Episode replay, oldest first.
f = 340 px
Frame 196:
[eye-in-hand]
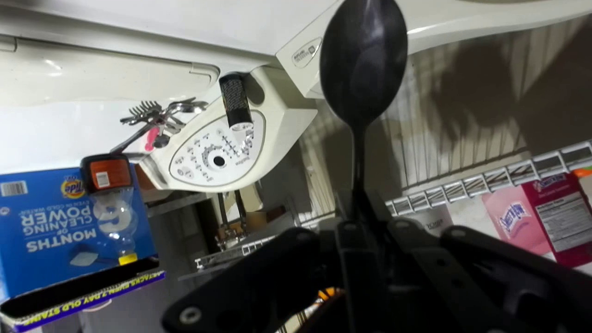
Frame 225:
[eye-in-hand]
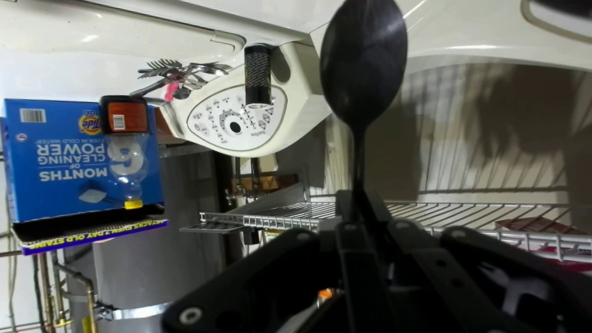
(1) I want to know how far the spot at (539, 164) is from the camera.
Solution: Approximately 59.9 centimetres.
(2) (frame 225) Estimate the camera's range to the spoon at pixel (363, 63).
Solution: Close to 15.0 centimetres.
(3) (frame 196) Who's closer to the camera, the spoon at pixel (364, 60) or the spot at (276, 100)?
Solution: The spoon at pixel (364, 60).
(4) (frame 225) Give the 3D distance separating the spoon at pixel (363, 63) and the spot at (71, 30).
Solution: Around 38.5 centimetres.
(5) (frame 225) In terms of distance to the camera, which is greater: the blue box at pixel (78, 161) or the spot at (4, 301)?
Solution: The farther one is the spot at (4, 301).
